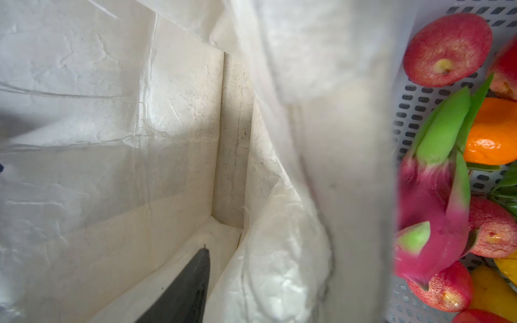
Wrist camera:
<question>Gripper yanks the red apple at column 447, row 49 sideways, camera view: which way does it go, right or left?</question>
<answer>Left.</answer>
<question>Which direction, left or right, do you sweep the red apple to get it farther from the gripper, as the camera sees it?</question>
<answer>Right.</answer>
